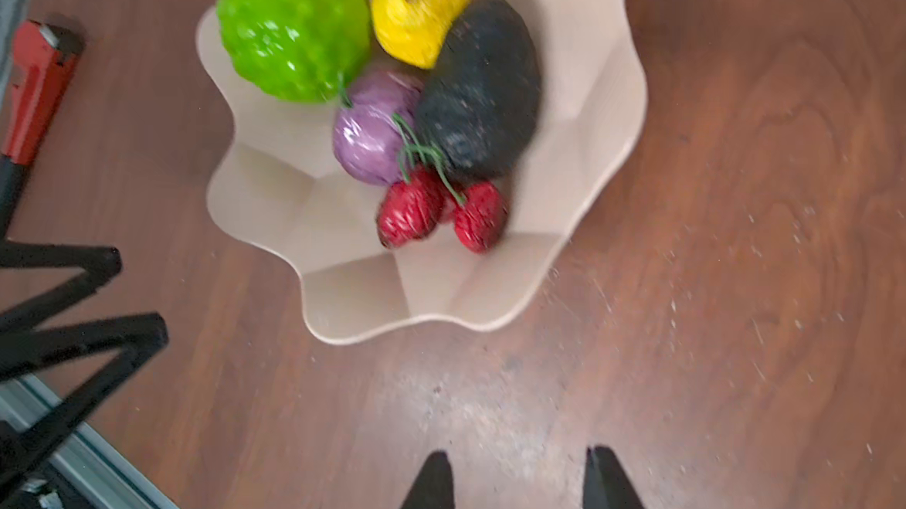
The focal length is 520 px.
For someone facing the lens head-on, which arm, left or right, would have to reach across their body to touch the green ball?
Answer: Left
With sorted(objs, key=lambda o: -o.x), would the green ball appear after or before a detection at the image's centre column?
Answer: After
